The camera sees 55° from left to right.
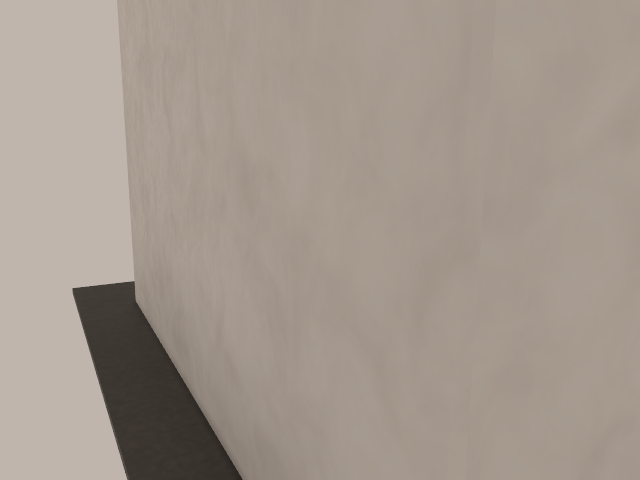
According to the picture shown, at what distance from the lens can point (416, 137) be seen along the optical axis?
4.231 feet

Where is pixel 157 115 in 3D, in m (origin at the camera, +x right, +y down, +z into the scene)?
(-0.967, -0.741, 3.659)

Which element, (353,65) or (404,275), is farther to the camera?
(353,65)

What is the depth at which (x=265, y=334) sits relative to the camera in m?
2.262

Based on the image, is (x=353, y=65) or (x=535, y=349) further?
(x=353, y=65)

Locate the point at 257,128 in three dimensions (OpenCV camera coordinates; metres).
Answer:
(-0.218, -0.389, 2.144)

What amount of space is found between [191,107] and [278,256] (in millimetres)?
1196

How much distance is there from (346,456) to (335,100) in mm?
984

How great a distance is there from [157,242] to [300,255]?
2345 millimetres

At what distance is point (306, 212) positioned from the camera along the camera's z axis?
183.2 centimetres

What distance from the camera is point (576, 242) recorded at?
1.329 m

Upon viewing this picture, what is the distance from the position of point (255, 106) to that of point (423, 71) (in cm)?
100.3

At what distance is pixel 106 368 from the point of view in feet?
12.552

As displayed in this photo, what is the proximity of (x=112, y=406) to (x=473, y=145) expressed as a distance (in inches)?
111.39

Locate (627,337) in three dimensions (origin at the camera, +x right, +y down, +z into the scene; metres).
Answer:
(0.735, 0.233, 1.469)

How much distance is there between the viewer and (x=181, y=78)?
3.054m

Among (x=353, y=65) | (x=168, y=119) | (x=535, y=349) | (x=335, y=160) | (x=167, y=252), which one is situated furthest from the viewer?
(x=167, y=252)

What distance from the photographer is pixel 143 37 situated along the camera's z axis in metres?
3.830

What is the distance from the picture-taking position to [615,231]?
4.515ft

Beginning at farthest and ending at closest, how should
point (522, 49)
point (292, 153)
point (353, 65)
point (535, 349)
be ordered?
point (292, 153)
point (353, 65)
point (535, 349)
point (522, 49)

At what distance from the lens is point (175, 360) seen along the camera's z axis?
3.832 meters

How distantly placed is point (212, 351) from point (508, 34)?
7.346ft

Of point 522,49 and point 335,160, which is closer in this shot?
point 522,49
